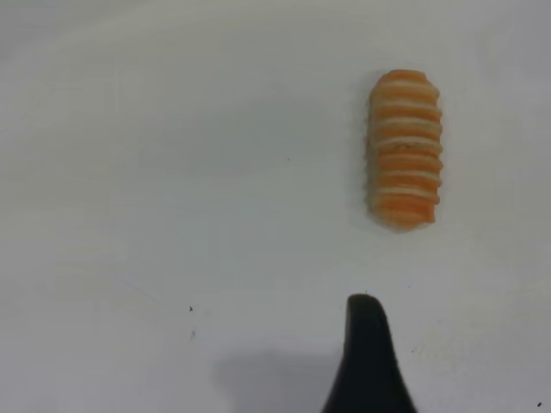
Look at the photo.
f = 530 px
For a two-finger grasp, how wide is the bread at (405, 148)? about 6.5 centimetres
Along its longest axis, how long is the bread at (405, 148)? about 15.0 centimetres
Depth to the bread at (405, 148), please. about 45.9 centimetres
